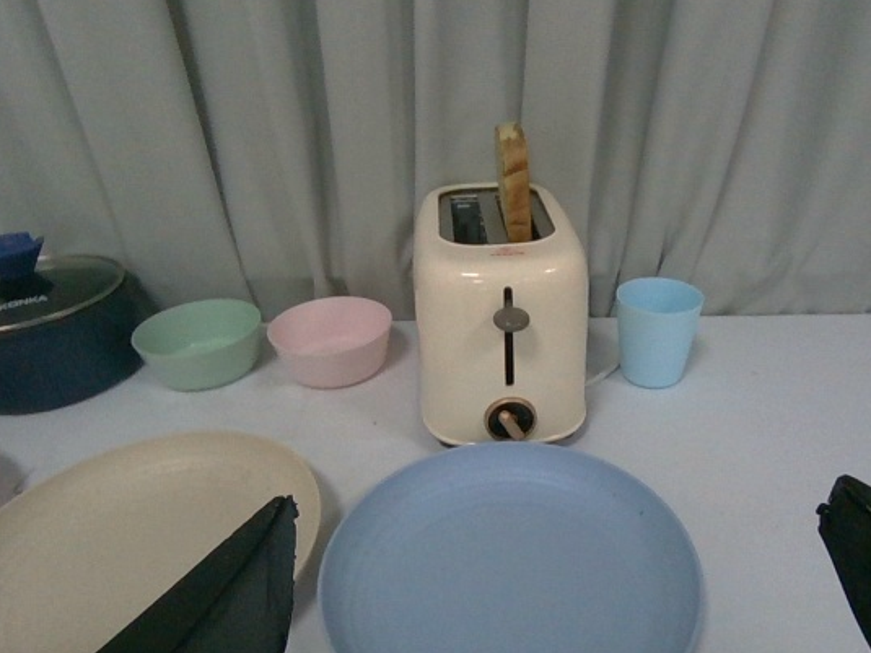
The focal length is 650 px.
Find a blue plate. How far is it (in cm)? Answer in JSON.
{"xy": [508, 588], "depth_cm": 39.6}
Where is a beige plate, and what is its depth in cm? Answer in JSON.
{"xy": [116, 551], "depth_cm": 42.8}
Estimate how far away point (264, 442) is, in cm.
49.7
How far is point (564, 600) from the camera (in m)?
0.388
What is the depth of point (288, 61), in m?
0.547
